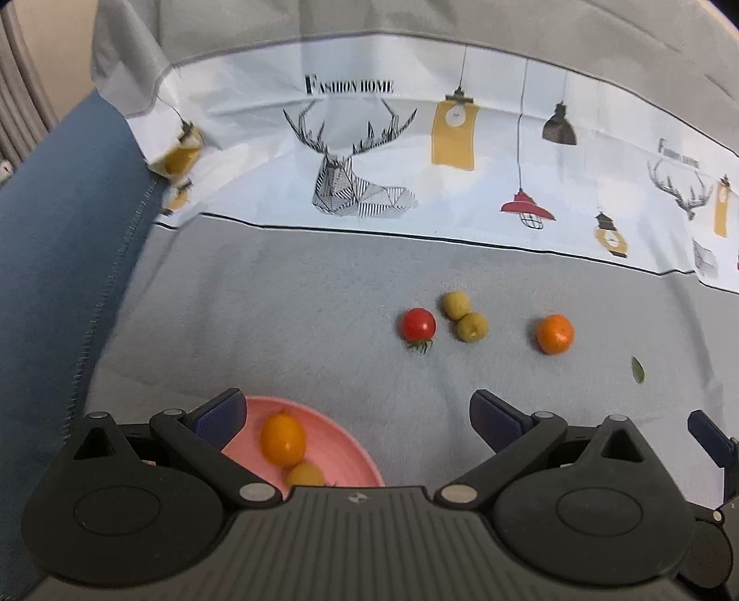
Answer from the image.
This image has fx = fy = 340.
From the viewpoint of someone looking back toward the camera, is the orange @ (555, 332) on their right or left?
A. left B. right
A

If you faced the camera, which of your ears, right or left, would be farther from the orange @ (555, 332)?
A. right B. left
A

